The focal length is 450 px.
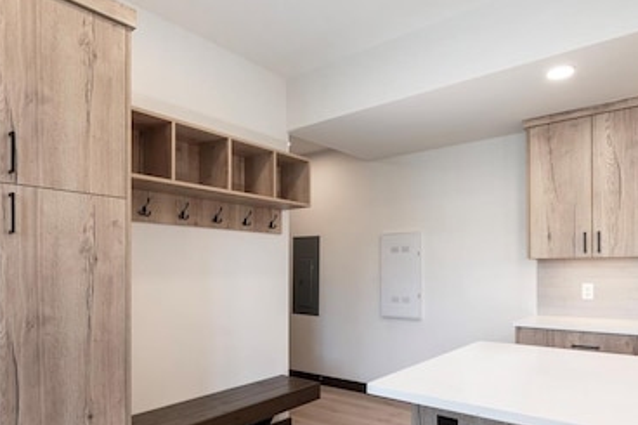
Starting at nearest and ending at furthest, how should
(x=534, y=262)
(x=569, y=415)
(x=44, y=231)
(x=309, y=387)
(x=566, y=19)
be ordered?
(x=569, y=415) → (x=44, y=231) → (x=566, y=19) → (x=309, y=387) → (x=534, y=262)

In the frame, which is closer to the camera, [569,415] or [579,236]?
[569,415]

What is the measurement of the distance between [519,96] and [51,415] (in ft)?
10.4

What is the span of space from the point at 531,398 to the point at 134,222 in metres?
2.16

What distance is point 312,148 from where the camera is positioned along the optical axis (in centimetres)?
516

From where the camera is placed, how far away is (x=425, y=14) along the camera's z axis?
292 centimetres

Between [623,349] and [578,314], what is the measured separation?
740mm

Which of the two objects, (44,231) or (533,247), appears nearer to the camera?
(44,231)

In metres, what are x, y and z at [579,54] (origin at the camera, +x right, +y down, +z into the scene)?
(1.36, -0.80, 2.56)

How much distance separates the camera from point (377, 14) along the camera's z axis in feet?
9.53

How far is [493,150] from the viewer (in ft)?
13.5

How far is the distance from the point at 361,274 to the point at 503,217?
157 centimetres

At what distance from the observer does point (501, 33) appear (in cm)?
274

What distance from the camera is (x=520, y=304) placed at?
382cm

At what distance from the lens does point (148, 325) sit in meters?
2.58

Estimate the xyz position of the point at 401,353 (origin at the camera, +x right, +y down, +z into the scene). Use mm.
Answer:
(830, 1443, 4465)

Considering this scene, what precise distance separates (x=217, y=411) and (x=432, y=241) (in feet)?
8.78

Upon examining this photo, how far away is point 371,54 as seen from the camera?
3.30 meters

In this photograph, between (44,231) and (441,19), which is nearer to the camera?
(44,231)

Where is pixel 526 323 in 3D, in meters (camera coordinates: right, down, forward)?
(1.51, 0.83, 3.28)

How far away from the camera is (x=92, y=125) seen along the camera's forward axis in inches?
72.7

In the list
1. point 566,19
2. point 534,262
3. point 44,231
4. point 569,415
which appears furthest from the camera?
point 534,262

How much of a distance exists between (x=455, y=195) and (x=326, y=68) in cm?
169
